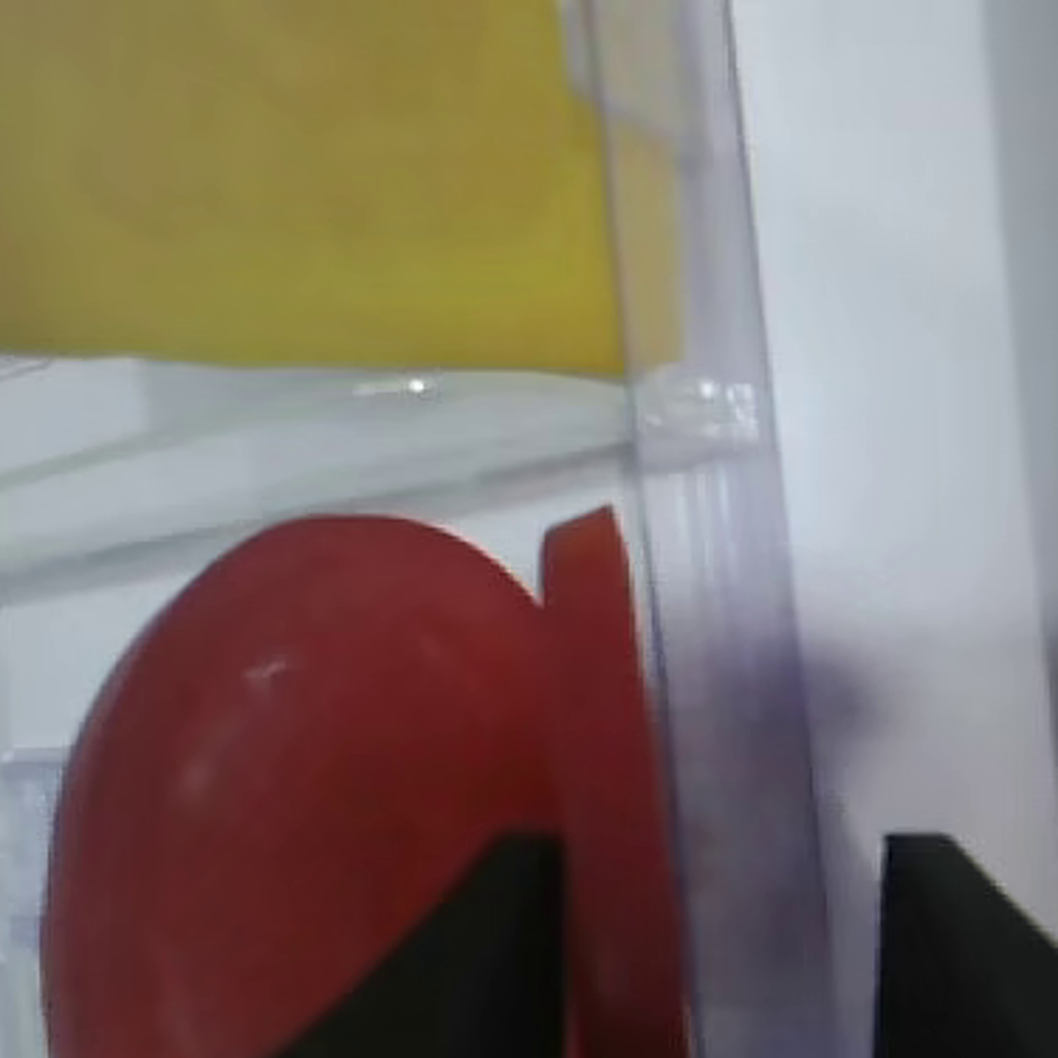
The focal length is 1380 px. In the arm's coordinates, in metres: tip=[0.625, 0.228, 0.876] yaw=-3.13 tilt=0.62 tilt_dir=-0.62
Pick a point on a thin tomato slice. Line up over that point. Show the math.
Thin tomato slice: pixel (633, 935)
Spot straight below the gripper: (729, 932)
Gap right in the image ≈ 0.003 m
Gap up in the image ≈ 0.004 m
Image right, in the arm's axes = (cos(yaw), sin(yaw)) = (cos(-3.13), sin(-3.13)) = (-1.000, -0.012)
Image up, in the arm's axes = (-sin(yaw), cos(yaw)) = (0.012, -1.000)
Move = gap right * image right + gap up * image up = 0.003 * (-1.000, -0.012) + 0.004 * (0.012, -1.000) = (-0.003, -0.004) m
Target = tip + move = (0.625, 0.228) + (-0.003, -0.004) = (0.622, 0.224) m
Length of the move = sqrt((-0.003)^2 + (-0.004)^2) = 0.005 m
Lined up to begin with (within 0.02 m)? 0.005 < 0.02, so yes
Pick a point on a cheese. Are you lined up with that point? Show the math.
Cheese: pixel (238, 170)
Spot straight below the gripper: (729, 932)
Gap right in the image ≈ -0.058 m
Gap up in the image ≈ 0.074 m
Image right, in the arm's axes = (cos(yaw), sin(yaw)) = (cos(-3.13), sin(-3.13)) = (-1.000, -0.012)
Image up, in the arm's axes = (-sin(yaw), cos(yaw)) = (0.012, -1.000)
Move = gap right * image right + gap up * image up = -0.058 * (-1.000, -0.012) + 0.074 * (0.012, -1.000) = (0.059, -0.073) m
Target = tip + move = (0.625, 0.228) + (0.059, -0.073) = (0.684, 0.155) m
Length of the move = sqrt(0.059^2 + (-0.073)^2) = 0.094 m
Lined up (within 0.02 m)? 0.094 >= 0.02, so no
